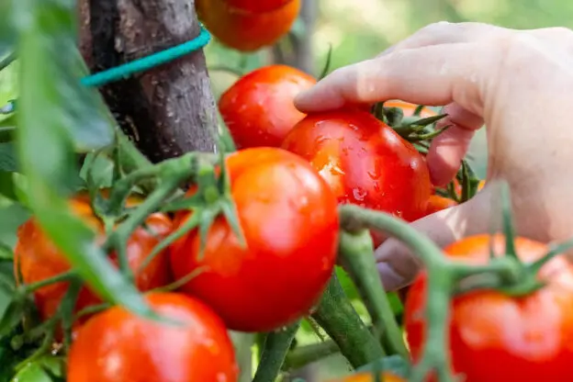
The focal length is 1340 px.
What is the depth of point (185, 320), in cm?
46.9
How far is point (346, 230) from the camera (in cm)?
52.0
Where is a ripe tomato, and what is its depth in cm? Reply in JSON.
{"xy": [270, 244], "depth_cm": 48.0}
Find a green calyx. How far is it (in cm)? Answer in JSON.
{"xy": [511, 263], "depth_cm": 46.0}
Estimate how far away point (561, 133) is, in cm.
59.5
